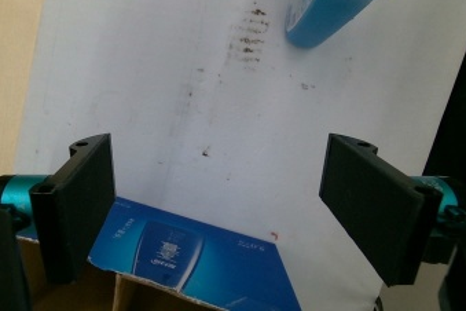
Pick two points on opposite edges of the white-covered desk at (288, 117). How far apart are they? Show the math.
Real size ~ 49.8 cm
Edge pixels: (36, 49), (428, 155)
Apparent size = sqrt((428 - 36)**2 + (155 - 49)**2) = 406 px
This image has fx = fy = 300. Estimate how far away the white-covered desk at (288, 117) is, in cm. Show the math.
Depth = focal length * real size / apparent size = 300 * 49.8 / 406 = 36.8 cm
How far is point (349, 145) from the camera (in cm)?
8.9
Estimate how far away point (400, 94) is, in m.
0.347
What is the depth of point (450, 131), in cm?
34.6
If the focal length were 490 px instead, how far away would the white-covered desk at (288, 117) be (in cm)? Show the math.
Depth = focal length * real size / apparent size = 490 * 49.8 / 406 = 60.1 cm
